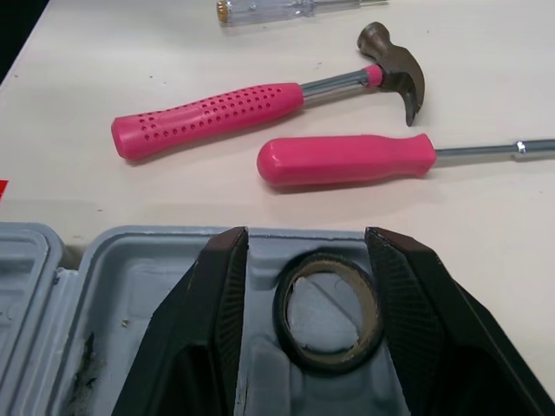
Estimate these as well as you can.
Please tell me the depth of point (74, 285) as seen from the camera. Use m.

0.120

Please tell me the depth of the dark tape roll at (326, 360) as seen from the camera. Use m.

0.121

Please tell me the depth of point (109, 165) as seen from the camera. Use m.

0.173

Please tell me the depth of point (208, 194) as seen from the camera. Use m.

0.168

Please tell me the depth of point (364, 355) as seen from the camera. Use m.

0.120

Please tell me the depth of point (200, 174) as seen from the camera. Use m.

0.173

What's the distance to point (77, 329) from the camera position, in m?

0.115

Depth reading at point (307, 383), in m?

0.121

